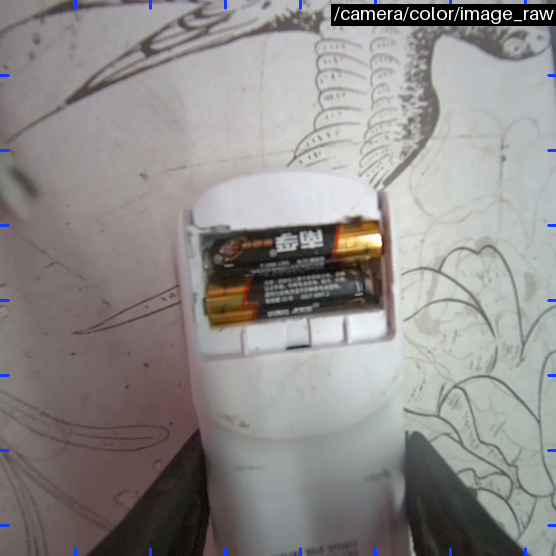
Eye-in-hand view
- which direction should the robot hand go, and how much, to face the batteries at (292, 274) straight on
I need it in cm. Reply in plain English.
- The gripper is lined up with the batteries at (292, 274) once it moves 0 cm to the left and 5 cm up.
